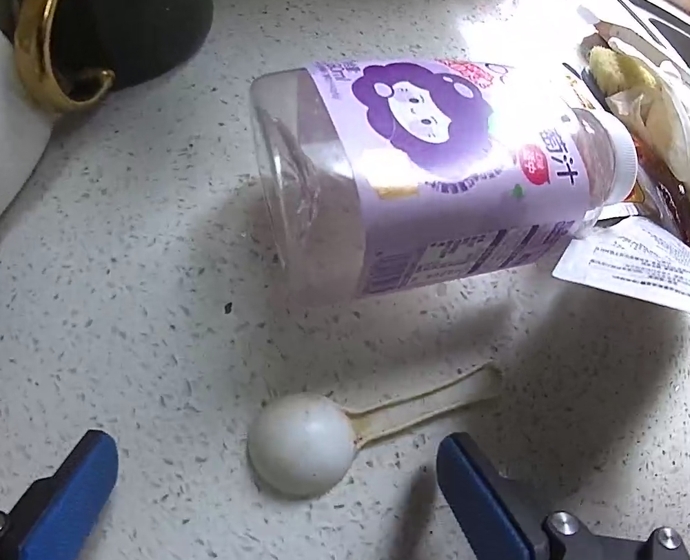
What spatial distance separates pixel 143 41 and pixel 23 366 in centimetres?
13.1

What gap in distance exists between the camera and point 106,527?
0.086 metres

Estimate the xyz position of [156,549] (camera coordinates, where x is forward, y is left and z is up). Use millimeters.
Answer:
(86, 48, -72)

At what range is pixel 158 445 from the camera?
0.322ft

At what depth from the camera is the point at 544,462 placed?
11.3cm

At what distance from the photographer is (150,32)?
5.24 inches

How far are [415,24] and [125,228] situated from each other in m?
0.171

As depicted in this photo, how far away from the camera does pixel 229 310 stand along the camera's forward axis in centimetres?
11.7

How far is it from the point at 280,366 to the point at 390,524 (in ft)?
0.176

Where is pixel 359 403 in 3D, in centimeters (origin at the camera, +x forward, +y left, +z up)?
(11.1, -0.4, -3.3)

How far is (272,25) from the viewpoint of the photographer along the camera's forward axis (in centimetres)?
17.1

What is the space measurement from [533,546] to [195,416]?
8.8 cm

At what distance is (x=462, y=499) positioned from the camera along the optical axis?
89 mm

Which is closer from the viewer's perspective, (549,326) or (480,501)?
(480,501)

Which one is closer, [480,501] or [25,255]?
[480,501]

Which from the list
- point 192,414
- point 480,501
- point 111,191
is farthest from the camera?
point 111,191

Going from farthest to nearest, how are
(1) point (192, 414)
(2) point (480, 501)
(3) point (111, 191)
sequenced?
(3) point (111, 191) > (1) point (192, 414) > (2) point (480, 501)

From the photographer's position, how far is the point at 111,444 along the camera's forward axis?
9.1 centimetres

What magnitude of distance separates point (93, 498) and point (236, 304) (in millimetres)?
67

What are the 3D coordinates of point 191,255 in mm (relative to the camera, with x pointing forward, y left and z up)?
(121, 46, 8)

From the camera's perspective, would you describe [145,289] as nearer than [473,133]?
No

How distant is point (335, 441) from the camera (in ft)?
0.333

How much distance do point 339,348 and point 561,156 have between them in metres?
0.081
